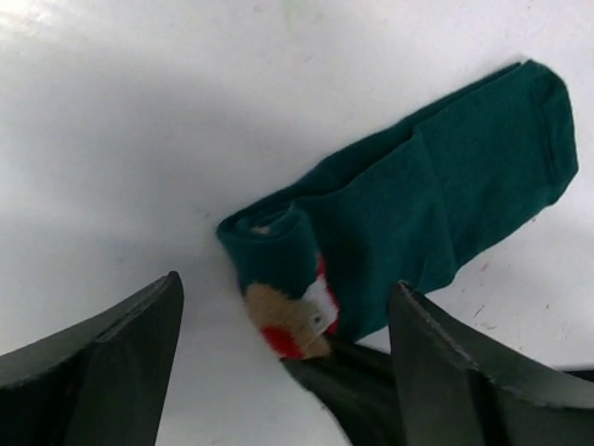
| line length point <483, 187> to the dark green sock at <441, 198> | 3 cm |
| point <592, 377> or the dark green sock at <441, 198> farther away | the dark green sock at <441, 198> |
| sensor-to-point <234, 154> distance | 19 cm |
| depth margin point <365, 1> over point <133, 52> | 3 cm |
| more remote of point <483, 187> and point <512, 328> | point <512, 328> |
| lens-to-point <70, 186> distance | 16 cm |
